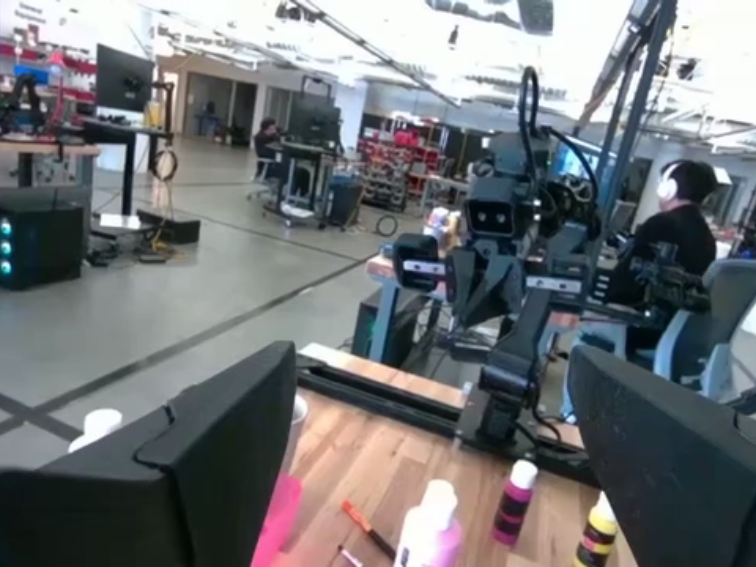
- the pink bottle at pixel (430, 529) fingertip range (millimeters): 355
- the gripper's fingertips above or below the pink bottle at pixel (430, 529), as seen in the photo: above
